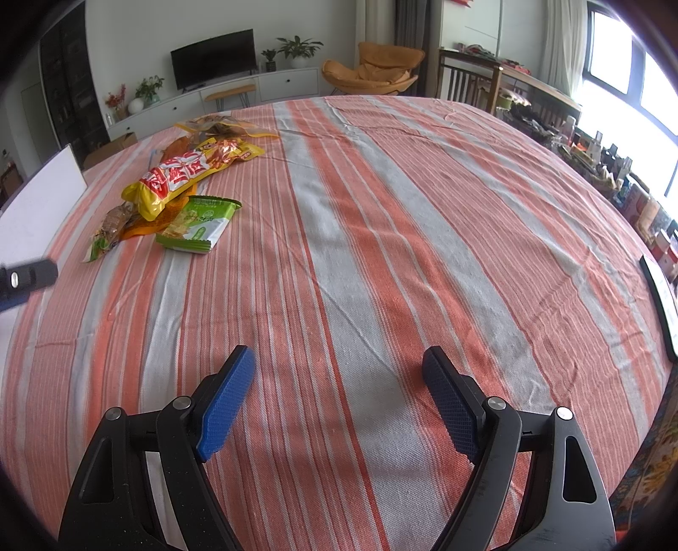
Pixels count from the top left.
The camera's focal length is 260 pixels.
The distance from the camera to the spot at (278, 179) is 23 cm.
Going straight from the spot at (278, 179) to the spot at (355, 301) covers 15 cm.
The distance separating the spot at (150, 248) and the spot at (296, 64) is roughly 277 cm.
When the spot at (400, 255) and the spot at (515, 117) are compared by camera distance, the farther is the spot at (515, 117).
